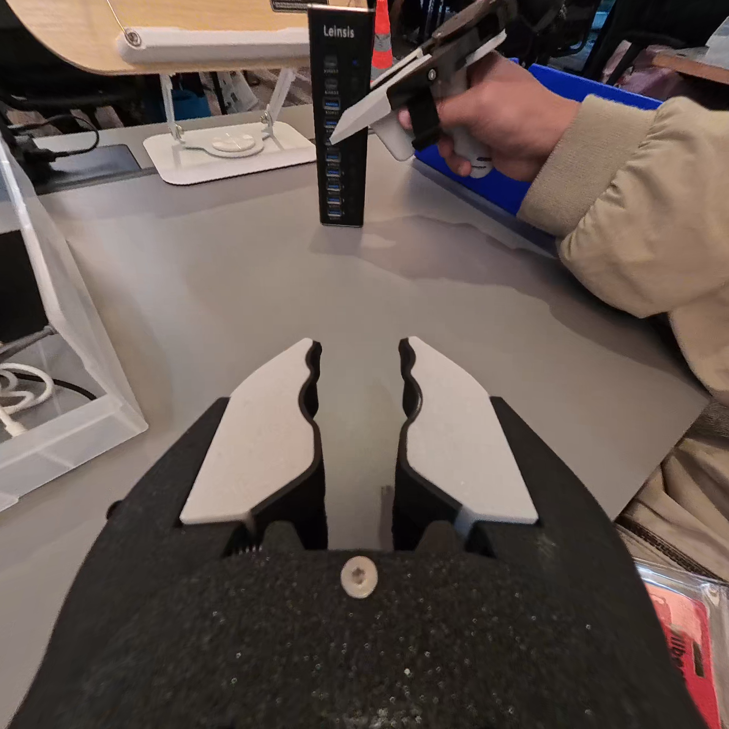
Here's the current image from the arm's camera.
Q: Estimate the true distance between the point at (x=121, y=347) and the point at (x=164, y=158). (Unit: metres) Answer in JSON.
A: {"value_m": 0.339}
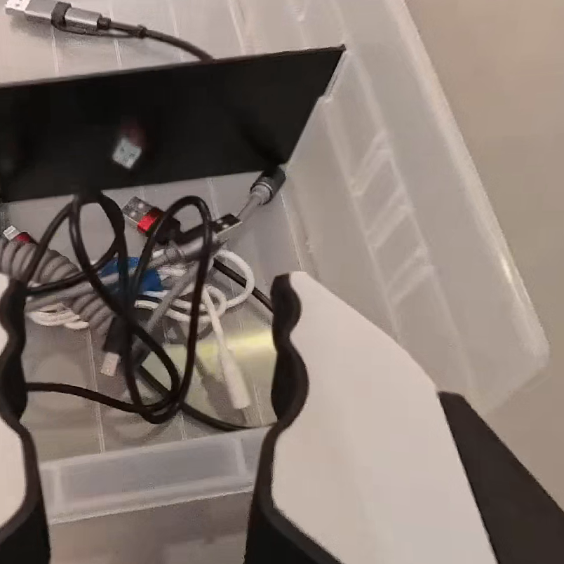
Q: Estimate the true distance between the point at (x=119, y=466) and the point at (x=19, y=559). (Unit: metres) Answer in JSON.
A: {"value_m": 0.118}
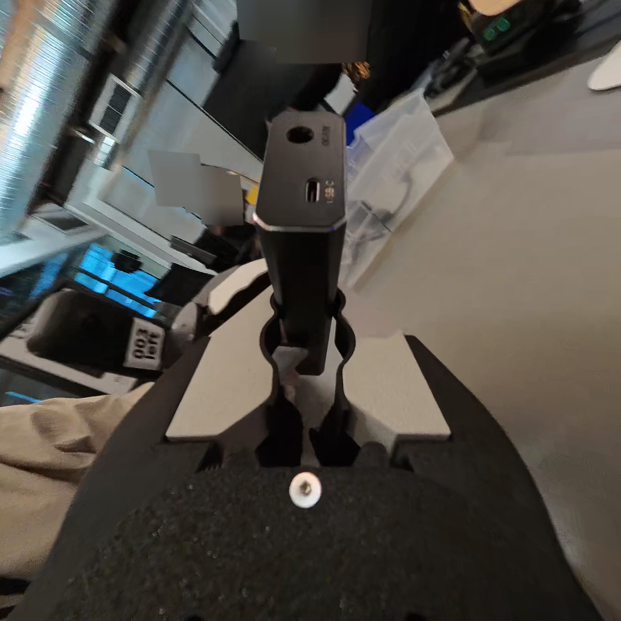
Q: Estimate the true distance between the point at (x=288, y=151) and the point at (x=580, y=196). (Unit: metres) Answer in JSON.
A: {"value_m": 0.258}
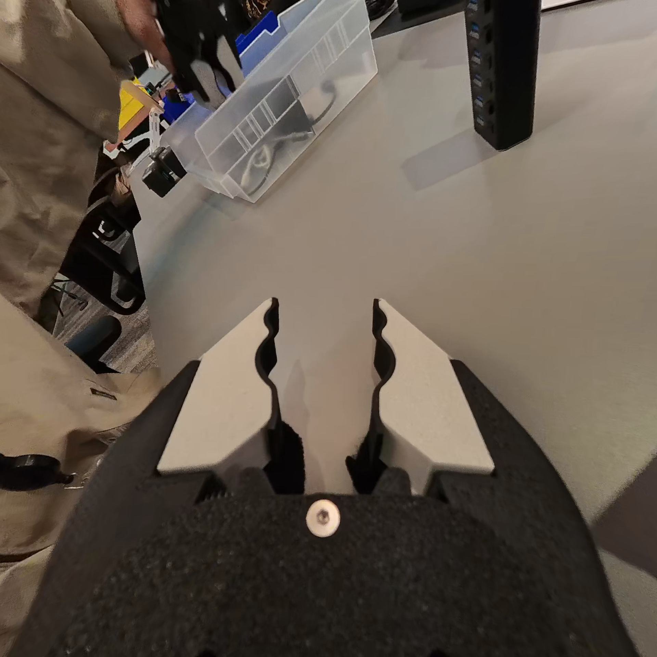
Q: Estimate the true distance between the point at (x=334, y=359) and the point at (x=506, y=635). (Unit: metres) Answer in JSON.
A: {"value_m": 0.155}
